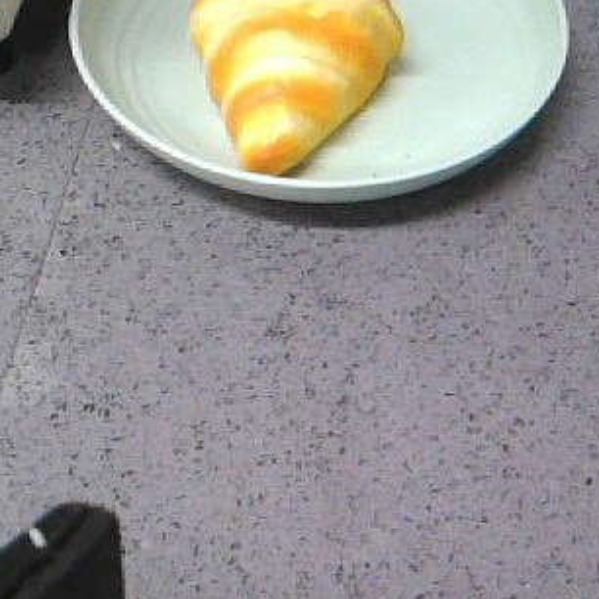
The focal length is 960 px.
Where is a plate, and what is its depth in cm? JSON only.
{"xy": [480, 6], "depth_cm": 42.2}
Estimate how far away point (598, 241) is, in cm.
35.8
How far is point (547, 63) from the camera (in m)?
0.381
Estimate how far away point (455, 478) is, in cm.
29.7
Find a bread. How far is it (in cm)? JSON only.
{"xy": [298, 36], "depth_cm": 35.6}
